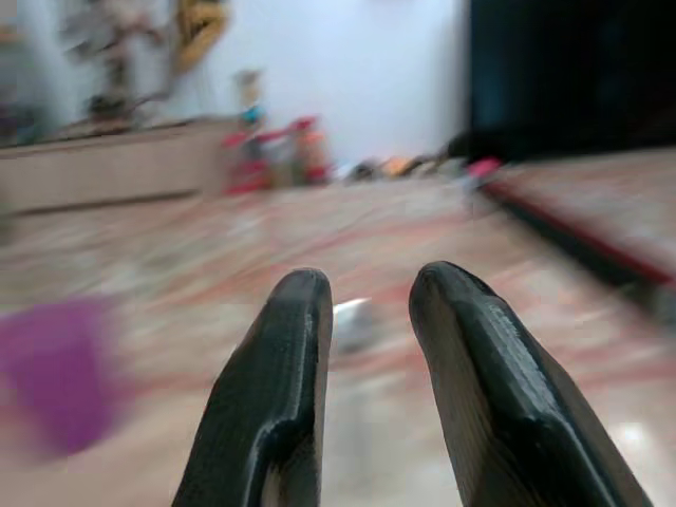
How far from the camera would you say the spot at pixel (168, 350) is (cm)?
37 cm

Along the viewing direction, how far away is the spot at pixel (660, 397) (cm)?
25 cm

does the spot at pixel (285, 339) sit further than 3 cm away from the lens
Yep

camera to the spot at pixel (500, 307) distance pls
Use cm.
7 cm

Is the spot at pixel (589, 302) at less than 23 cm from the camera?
Nope

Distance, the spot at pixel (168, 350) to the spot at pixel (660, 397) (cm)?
36 cm

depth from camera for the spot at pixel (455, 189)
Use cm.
87 cm

